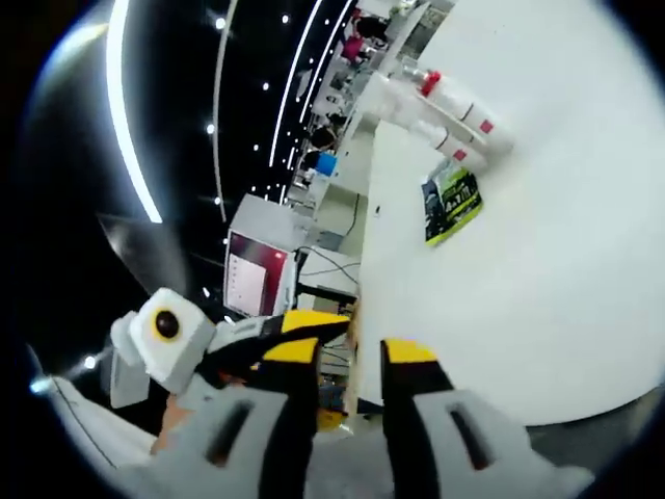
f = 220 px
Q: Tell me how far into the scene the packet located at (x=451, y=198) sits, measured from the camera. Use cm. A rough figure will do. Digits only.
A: 30
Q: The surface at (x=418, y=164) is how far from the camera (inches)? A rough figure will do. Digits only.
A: 18
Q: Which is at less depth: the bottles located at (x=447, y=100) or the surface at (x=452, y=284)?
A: bottles located at (x=447, y=100)
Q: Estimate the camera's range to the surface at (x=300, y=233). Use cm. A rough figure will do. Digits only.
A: 475
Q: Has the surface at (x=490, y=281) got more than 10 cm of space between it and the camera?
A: yes
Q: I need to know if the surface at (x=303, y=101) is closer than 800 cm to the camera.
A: yes
